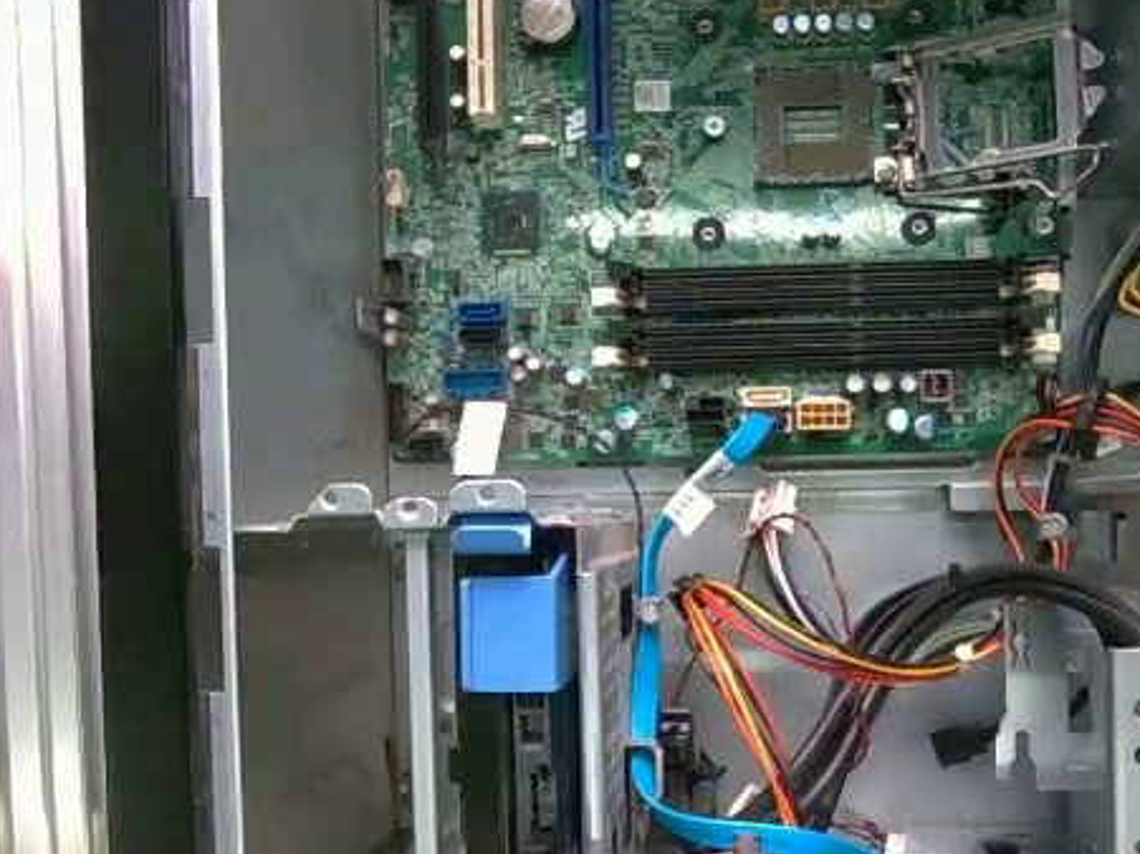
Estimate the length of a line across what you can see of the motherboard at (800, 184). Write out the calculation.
Actual size ≈ 24.5 cm
Opposite edges: (385, 184), (1073, 184)
Size in pixels = 1073 - 385 = 688 px
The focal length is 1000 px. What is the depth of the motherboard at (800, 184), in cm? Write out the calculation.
Distance = focal length * actual size / size in pixels = 1000 * 24.5 / 688 = 35.6 cm
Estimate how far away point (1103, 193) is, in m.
0.360
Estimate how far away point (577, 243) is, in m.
0.367
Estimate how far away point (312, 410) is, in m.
0.320
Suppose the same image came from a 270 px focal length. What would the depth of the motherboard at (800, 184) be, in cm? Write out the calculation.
Distance = focal length * actual size / size in pixels = 270 * 24.5 / 688 = 9.6 cm
